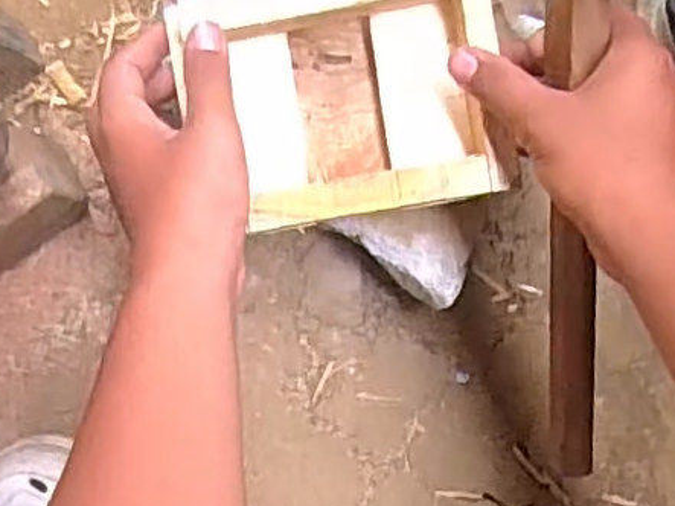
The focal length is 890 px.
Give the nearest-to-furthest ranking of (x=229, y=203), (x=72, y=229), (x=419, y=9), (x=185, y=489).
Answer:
(x=185, y=489) < (x=229, y=203) < (x=419, y=9) < (x=72, y=229)

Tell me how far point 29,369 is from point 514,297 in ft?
1.059

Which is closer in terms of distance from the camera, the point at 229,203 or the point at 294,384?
the point at 229,203

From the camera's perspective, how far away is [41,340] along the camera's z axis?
1.917ft

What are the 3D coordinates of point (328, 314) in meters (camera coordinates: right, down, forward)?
(-0.006, 0.041, 0.587)

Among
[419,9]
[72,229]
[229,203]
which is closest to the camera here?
[229,203]

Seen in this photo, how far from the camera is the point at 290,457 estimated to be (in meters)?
0.586

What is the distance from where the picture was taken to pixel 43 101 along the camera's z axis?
0.589m

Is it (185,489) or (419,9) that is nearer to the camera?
(185,489)

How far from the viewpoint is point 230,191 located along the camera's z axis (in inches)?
15.60

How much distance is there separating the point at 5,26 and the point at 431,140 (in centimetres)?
24.0

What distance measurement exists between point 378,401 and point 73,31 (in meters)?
0.316

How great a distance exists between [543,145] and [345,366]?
241 millimetres

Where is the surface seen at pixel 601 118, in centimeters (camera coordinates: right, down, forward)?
(11.3, -5.8, 38.5)

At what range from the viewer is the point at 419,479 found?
0.585 metres

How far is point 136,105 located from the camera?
1.414 ft

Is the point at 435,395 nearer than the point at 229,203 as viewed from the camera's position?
No

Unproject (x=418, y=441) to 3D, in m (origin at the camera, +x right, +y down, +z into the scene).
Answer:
(0.053, 0.125, 0.586)

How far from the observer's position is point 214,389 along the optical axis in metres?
0.341

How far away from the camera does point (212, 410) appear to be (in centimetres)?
33.2

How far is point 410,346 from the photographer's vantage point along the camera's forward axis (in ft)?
1.930

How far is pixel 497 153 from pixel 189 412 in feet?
0.687

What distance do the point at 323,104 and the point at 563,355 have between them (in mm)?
183
